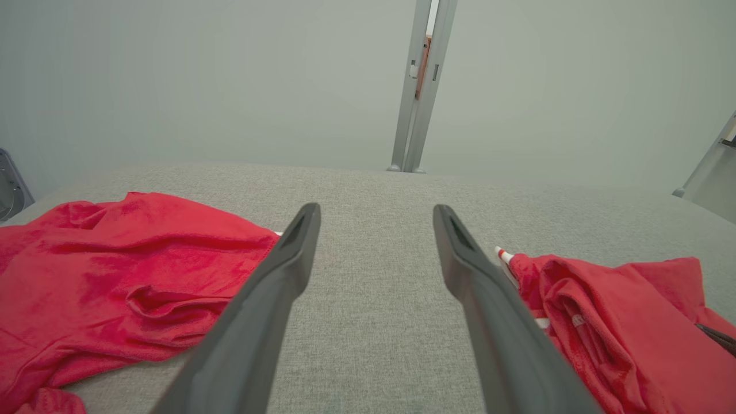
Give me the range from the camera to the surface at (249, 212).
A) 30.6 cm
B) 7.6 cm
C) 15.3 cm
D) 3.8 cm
A)
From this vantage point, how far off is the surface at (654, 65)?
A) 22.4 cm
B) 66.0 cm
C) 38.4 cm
B)
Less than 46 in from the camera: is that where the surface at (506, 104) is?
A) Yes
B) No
A)
